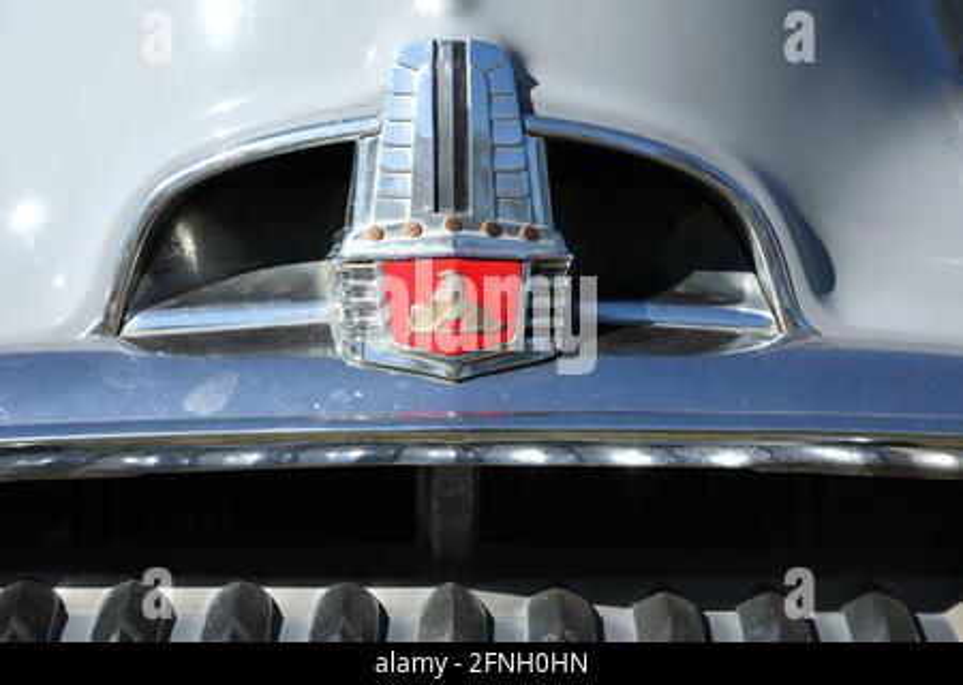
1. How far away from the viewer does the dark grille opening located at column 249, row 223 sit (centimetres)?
About 119.0 centimetres from the camera.
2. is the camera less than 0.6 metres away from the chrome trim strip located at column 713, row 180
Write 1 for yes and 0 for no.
0
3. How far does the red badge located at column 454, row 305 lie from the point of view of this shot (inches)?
43.1 inches, roughly.
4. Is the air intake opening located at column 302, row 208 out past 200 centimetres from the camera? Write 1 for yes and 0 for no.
0
